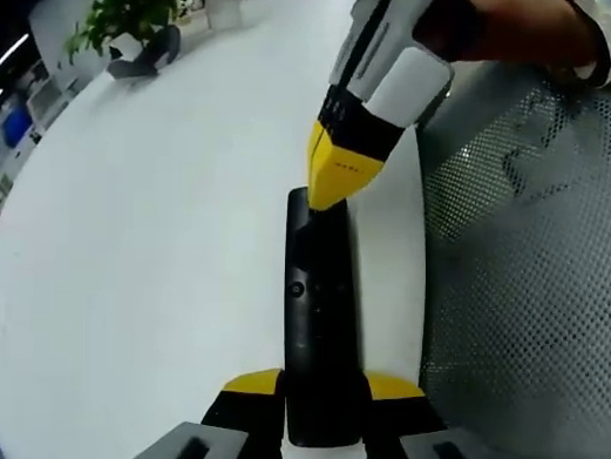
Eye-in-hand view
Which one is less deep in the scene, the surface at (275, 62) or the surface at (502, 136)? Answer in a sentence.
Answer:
It looks like the surface at (502, 136) is nearer.
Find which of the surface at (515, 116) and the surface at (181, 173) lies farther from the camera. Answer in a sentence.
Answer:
The more distant is the surface at (181, 173).
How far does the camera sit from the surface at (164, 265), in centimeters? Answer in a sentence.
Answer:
It's about 15.9 cm away.
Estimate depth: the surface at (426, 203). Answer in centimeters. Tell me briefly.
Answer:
16.7 cm from the camera.
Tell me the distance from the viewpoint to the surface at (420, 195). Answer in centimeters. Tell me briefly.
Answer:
16.9 cm, roughly.
